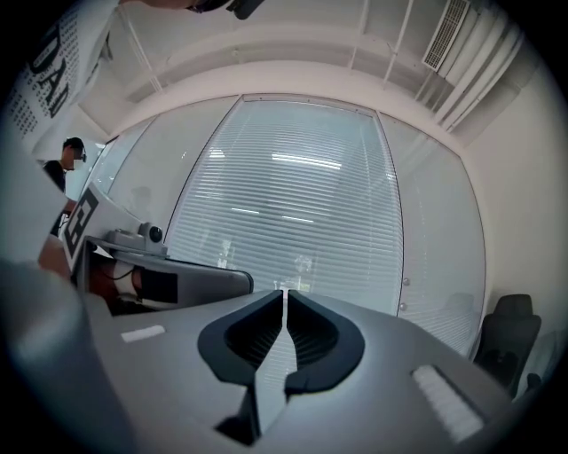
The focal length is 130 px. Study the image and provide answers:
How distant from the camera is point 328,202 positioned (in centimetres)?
52.9

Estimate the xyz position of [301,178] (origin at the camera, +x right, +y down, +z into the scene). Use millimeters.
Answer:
(70, -198, 558)

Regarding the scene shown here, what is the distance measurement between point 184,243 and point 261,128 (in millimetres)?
702

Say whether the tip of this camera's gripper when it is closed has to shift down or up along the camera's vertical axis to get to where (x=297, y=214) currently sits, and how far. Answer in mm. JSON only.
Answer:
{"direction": "up", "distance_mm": 94}

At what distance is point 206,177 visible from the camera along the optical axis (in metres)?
0.57

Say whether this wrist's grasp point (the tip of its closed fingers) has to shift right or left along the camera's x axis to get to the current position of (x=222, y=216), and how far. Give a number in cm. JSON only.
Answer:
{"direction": "left", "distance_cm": 24.8}

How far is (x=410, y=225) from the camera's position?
0.49m

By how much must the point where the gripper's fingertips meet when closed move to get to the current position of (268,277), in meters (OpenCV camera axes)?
(-0.052, 0.137, 0.350)

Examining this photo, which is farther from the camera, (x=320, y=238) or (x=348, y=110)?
(x=348, y=110)

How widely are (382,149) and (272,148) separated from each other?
0.62m

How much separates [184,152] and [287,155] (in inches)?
24.12

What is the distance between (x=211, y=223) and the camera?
510 millimetres

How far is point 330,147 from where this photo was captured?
0.60 meters

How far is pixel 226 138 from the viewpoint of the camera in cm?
63.0

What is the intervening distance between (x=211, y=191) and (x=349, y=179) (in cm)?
62.0

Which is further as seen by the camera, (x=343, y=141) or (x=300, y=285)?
(x=343, y=141)

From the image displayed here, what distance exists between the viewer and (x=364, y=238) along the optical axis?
49.0cm

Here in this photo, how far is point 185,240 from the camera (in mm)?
493

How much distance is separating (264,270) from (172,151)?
0.90 metres

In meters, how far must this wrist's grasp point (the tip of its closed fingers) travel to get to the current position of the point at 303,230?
0.40

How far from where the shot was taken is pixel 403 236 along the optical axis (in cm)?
47.7

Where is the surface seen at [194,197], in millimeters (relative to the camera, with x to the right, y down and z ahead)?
(-413, -126, 542)

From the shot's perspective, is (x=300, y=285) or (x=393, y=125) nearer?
(x=300, y=285)

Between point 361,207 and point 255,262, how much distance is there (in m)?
0.48

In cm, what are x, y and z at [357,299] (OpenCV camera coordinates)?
(27.2, 28.1, 43.1)
